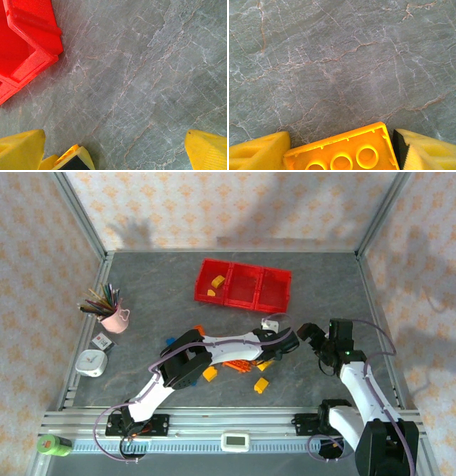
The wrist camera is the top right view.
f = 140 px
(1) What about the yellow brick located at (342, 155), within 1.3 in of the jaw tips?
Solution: Yes.
